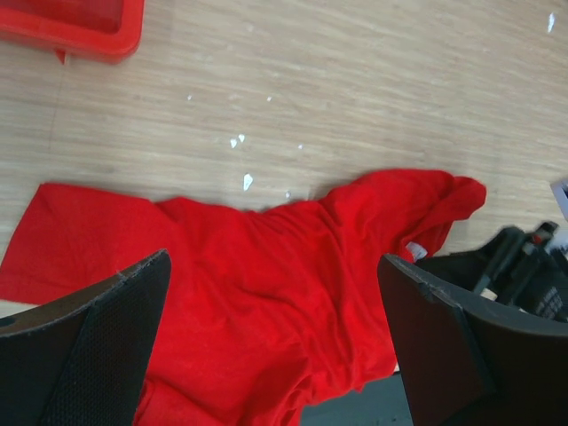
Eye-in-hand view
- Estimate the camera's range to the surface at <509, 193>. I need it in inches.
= 19.9
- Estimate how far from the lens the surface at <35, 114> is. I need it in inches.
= 11.4
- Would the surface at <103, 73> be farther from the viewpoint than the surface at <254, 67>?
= no
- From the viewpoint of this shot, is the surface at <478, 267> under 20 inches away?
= yes
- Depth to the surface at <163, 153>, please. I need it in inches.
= 12.9
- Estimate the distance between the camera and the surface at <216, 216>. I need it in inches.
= 13.1
